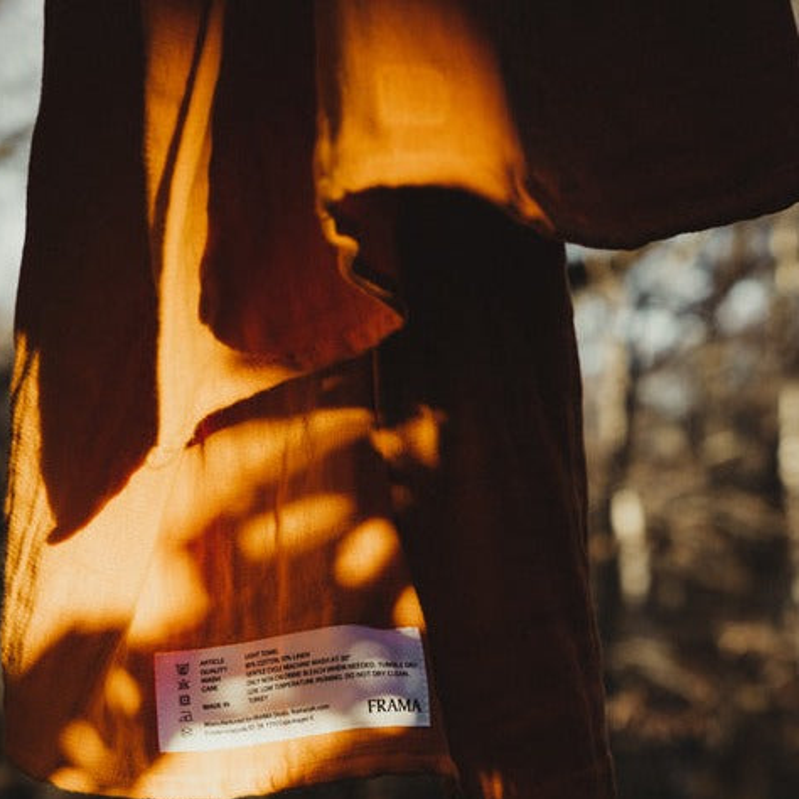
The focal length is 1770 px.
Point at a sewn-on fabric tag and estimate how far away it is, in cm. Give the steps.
Location: (290, 686)
Edges: (159, 703), (425, 670)
Size in pixels = √((425 - 159)² + (703 - 670)²) = 268 px
Actual size ≈ 9.8 cm
Depth = focal length · actual size / size in pixels = 1770 · 9.8 / 268 = 64.7 cm
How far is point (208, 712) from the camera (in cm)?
64.6
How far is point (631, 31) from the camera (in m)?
0.59
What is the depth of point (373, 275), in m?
0.55
